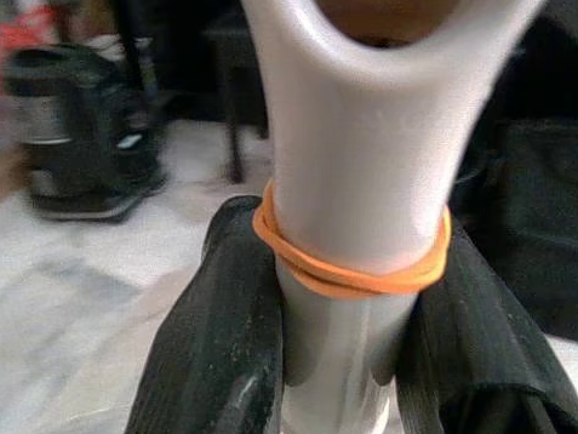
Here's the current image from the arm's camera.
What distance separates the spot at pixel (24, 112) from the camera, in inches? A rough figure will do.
43
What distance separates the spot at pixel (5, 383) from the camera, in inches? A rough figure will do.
36
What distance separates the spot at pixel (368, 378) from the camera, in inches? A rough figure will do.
3
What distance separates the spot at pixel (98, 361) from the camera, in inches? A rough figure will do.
37
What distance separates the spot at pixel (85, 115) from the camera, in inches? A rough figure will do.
42
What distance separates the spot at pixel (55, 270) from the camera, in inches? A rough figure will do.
44
